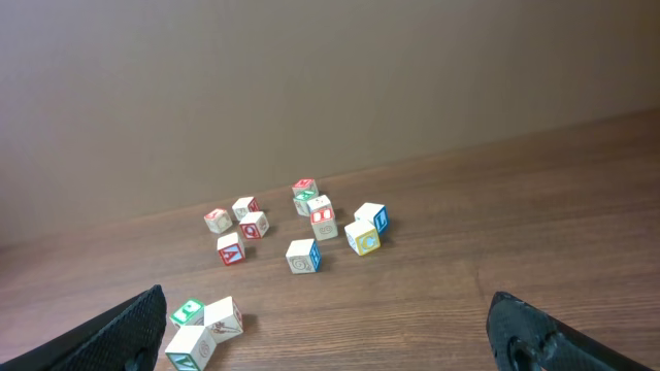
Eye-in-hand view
How far does the hand need to go straight ahead to be even with the pale red-edged cube at <253, 225>, in cm? approx. 35.8cm
Is the green-faced cube at <189, 314> still farther away than 13cm along the line the tool tip is pointing? yes
Check: the green-faced cube at <189, 314> lies to the left of the end effector? yes
whats the distance gripper tips -> the red-lettered cube at <230, 242>
I need it in cm. approx. 39.1cm
To point my fingers straight at the green-faced cube at <189, 314>, up or down in my image? down
Could you work out how far sideways the hand needs to shift to line up with the pale red-edged cube at <253, 225>, in cm? left by 11.3cm
